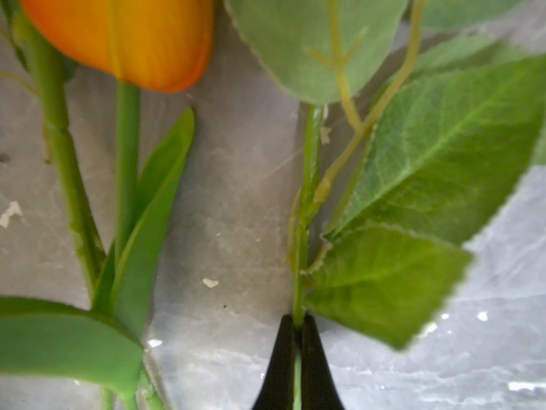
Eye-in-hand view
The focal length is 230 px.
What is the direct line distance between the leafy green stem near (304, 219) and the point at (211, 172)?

35 millimeters

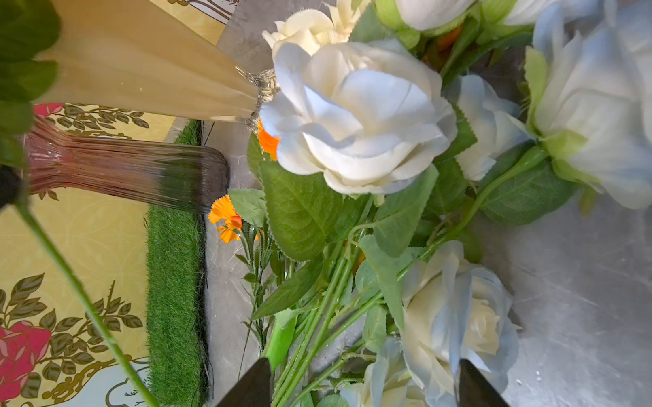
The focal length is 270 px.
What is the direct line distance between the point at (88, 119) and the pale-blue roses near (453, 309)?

876 millimeters

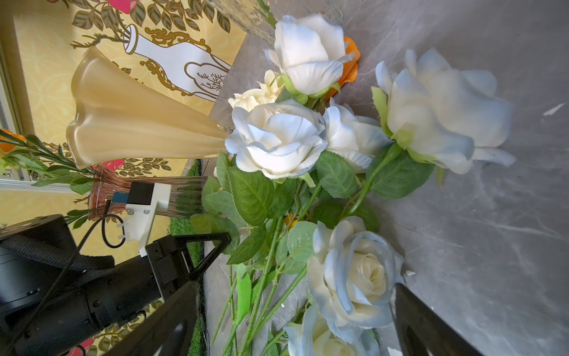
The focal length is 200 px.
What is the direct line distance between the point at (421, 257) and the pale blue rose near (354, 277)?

60 millimeters

